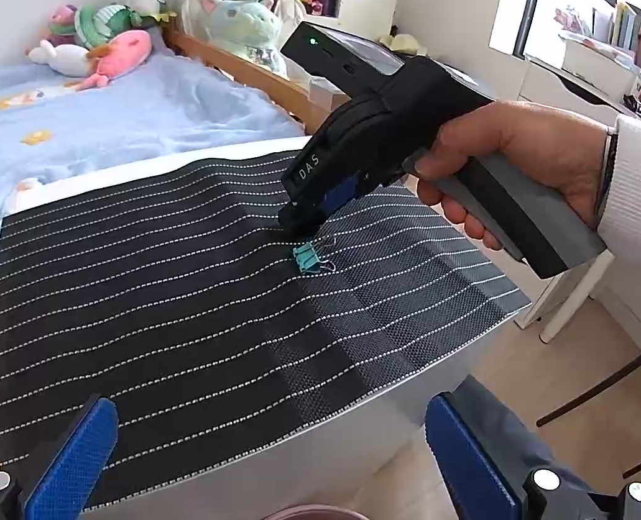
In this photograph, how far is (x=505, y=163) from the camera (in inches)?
7.07

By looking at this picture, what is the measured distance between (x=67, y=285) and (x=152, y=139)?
1.121ft

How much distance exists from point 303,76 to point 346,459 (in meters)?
1.33

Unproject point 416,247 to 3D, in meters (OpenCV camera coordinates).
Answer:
(0.086, -0.012, 0.337)

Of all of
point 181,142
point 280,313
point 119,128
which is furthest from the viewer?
point 119,128

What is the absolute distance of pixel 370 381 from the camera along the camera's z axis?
0.733 ft

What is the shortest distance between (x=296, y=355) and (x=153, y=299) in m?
0.10

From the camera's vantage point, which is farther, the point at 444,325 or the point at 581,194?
the point at 444,325

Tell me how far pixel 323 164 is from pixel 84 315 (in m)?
0.18

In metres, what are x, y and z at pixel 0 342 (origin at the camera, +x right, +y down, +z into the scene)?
(-0.215, 0.051, 0.188)

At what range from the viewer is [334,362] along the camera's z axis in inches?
9.07

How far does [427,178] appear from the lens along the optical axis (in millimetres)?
204

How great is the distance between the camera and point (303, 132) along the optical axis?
0.56 meters

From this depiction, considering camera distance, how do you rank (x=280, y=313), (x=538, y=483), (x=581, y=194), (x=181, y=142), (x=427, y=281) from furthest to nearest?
(x=181, y=142)
(x=427, y=281)
(x=280, y=313)
(x=581, y=194)
(x=538, y=483)

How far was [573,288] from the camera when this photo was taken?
998 mm

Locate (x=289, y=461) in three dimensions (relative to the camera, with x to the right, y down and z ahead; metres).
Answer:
(-0.018, 0.132, 0.227)

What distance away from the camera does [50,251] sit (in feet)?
0.85

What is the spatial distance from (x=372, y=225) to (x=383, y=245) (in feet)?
0.09

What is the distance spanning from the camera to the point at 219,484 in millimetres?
190

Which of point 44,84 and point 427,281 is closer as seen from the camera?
point 427,281

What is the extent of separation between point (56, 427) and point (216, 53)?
3.035 ft

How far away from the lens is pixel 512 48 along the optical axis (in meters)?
1.44
